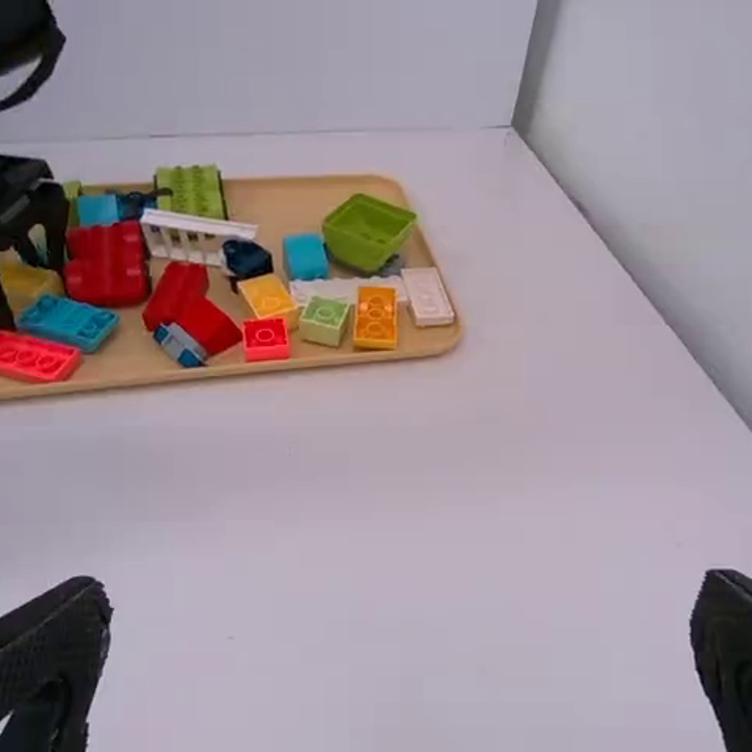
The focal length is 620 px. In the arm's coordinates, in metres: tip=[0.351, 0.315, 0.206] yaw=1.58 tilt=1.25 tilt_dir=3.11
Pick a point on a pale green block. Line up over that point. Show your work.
Pale green block: at (325, 317)
Going straight down, the gripper lands: below the image
Error right in the image ≈ -0.041 m
Error up in the image ≈ 0.330 m
Image right, in the arm's axes = (cos(yaw), sin(yaw)) = (cos(1.58), sin(1.58)) = (-0.009, 1.000)
Image up, in the arm's axes = (-sin(yaw), cos(yaw)) = (-1.000, -0.009)
Move = error right × image right + error up × image up = -0.041 × (-0.009, 1.000) + 0.330 × (-1.000, -0.009) = (-0.330, -0.044) m
Target = tip + move = (0.351, 0.315) + (-0.330, -0.044) = (0.021, 0.271) m
Length of the move = √((-0.330)² + (-0.044)²) = 0.333 m
Lined up to begin with (within 0.02 m)? 0.333 ≥ 0.02, so no
